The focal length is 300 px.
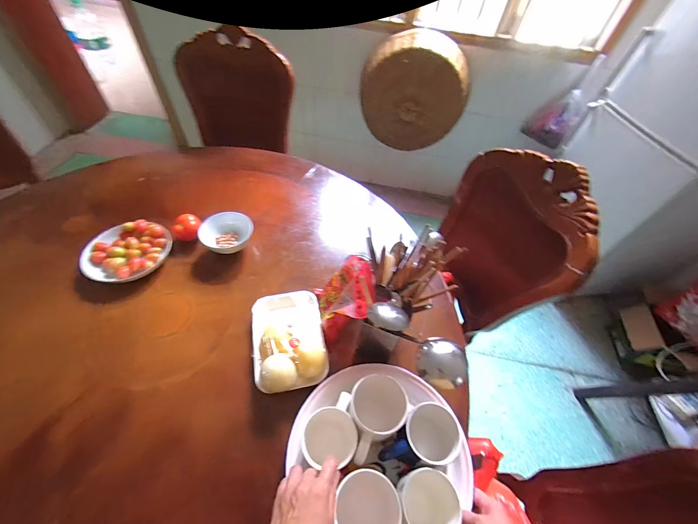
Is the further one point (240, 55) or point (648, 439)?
point (648, 439)

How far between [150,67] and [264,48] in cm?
118.7

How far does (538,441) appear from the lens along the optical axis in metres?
1.267

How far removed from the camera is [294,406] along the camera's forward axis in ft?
1.772

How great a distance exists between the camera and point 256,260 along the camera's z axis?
0.729 metres

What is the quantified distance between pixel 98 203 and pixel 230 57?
711 mm

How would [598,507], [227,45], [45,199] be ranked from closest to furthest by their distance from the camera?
[598,507], [45,199], [227,45]

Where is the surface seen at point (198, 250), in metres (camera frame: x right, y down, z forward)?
(-0.364, -0.028, 0.725)

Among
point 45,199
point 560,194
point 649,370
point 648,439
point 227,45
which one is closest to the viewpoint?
point 560,194

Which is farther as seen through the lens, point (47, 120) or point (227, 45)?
point (47, 120)

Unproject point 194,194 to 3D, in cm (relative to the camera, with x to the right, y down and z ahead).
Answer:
(-44.3, -19.5, 86.0)

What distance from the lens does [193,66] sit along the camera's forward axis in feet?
3.676

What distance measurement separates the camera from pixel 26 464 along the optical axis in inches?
18.17

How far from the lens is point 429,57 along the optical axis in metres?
1.353

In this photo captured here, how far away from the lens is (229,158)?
1.021 m

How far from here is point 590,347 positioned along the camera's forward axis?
1.668 metres

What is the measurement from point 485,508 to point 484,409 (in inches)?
41.24

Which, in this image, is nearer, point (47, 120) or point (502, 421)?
point (502, 421)

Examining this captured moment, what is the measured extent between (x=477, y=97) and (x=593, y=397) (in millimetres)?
1646

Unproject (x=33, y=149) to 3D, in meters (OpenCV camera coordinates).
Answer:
(-2.024, -0.719, 1.922)

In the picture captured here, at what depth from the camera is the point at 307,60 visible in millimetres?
1758

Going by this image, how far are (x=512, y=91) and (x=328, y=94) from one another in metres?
1.041

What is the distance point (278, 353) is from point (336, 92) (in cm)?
175.5
